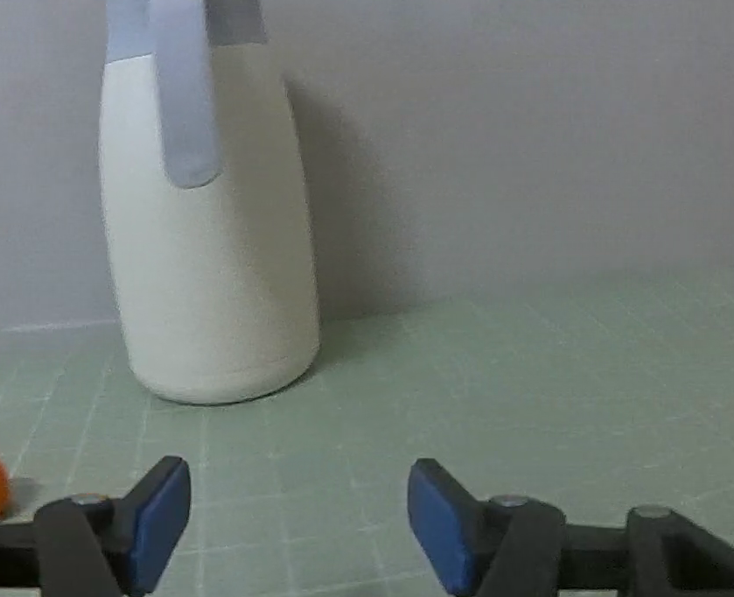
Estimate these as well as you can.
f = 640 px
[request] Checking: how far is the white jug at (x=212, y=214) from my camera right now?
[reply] 13.4 inches.
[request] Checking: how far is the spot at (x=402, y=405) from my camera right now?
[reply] 14.6 inches.
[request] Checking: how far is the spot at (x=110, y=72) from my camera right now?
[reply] 13.3 inches.
